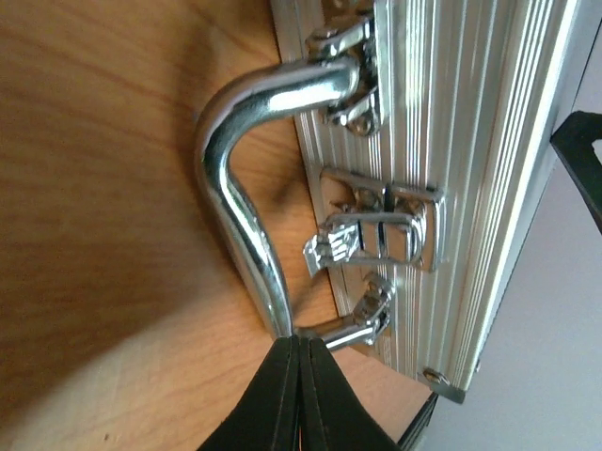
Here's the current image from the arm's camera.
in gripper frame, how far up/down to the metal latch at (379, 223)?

Up by 3.0 centimetres

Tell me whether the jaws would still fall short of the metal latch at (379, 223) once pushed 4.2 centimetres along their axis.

No

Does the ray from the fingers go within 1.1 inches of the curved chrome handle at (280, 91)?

No

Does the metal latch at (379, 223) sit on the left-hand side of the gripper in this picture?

No

